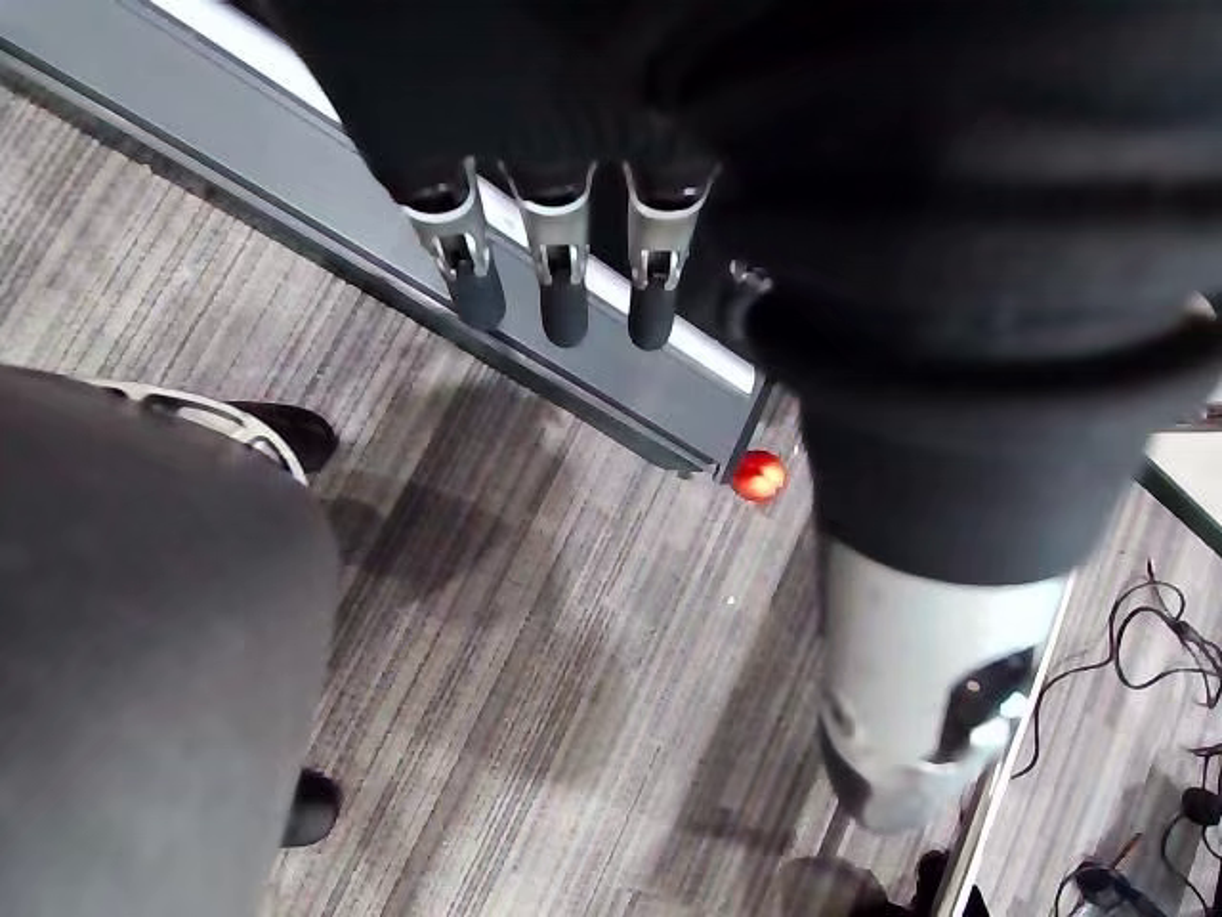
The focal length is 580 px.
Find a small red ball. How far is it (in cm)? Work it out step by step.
Location: (758, 476)
Opposite edges: (747, 502), (772, 450)
Apparent size = sqrt((772 - 747)**2 + (502 - 450)**2) = 58 px
True size ~ 6.3 cm
Depth = focal length * true size / apparent size = 580 * 6.3 / 58 = 63.0 cm
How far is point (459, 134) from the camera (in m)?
0.08
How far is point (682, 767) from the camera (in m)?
0.66
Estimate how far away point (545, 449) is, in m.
0.60
